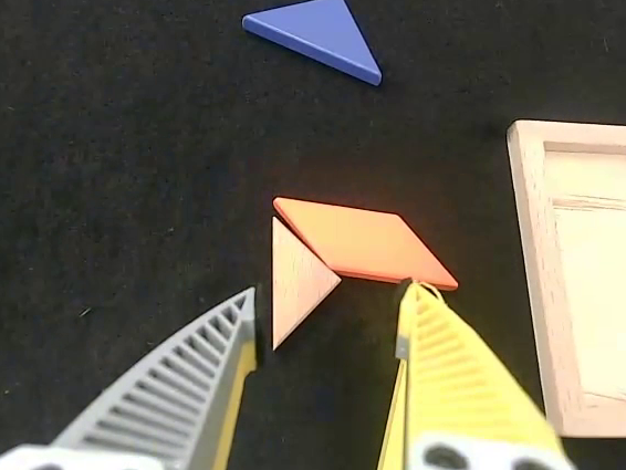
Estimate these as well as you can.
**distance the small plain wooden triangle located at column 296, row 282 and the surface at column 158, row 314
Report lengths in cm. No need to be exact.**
5

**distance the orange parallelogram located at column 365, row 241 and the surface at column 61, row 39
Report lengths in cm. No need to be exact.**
15

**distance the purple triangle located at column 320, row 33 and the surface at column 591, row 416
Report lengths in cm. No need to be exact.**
18

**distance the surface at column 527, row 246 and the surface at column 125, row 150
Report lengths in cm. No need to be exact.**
16

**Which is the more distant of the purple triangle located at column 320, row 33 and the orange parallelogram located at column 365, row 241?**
purple triangle

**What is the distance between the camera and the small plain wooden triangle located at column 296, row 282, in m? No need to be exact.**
0.18

